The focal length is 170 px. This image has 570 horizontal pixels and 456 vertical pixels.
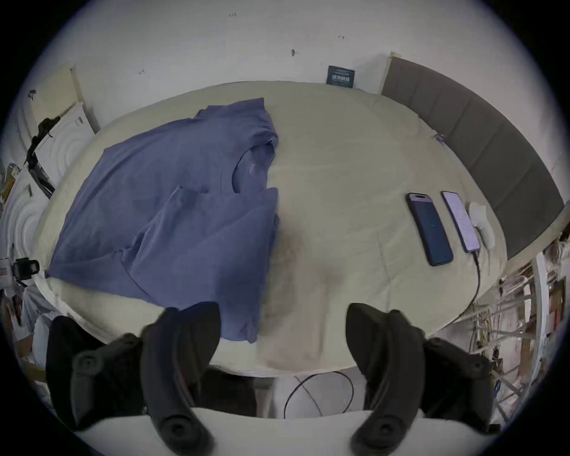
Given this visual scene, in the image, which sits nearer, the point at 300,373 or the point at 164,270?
the point at 300,373

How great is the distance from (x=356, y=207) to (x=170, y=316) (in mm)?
271

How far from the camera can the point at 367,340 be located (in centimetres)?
7.3

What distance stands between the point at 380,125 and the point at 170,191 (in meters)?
0.592

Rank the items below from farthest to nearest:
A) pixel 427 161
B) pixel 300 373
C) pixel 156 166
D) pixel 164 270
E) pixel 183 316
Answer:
1. pixel 427 161
2. pixel 156 166
3. pixel 164 270
4. pixel 300 373
5. pixel 183 316

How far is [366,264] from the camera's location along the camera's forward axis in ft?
0.693

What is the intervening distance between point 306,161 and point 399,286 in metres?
0.264

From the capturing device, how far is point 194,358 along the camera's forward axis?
0.200ft

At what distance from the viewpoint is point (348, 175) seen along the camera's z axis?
0.291 meters

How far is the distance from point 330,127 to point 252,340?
1.550 feet

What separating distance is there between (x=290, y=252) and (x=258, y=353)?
0.430ft

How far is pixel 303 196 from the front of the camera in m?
0.262

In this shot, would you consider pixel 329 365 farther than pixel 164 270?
No

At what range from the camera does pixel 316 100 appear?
502 mm

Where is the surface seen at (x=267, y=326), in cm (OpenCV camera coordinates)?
(-2.0, 11.2, 17.1)

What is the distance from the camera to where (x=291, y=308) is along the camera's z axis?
18.3cm

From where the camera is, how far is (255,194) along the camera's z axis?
249 mm

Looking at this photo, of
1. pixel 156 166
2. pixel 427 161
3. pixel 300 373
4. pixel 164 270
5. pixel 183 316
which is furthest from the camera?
pixel 427 161

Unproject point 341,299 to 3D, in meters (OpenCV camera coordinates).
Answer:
(0.070, 0.087, 0.189)

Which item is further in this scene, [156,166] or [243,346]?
[156,166]

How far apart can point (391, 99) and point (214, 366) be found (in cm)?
124.5

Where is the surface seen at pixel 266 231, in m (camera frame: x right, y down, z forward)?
(-0.023, 0.004, 0.212)

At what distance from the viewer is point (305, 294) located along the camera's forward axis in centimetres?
19.1
